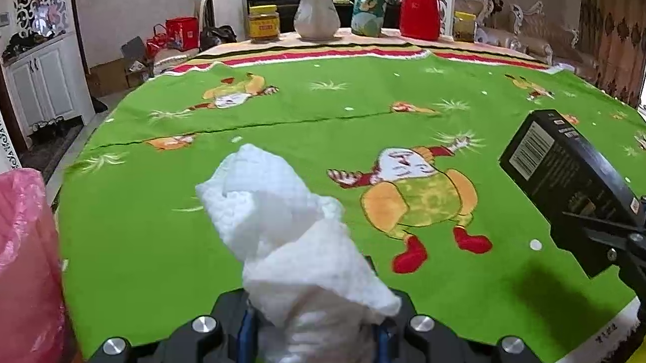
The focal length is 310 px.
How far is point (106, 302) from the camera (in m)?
0.15
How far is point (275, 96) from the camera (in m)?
0.41
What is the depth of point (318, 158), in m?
0.28
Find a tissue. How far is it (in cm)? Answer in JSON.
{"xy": [311, 287], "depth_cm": 7.4}
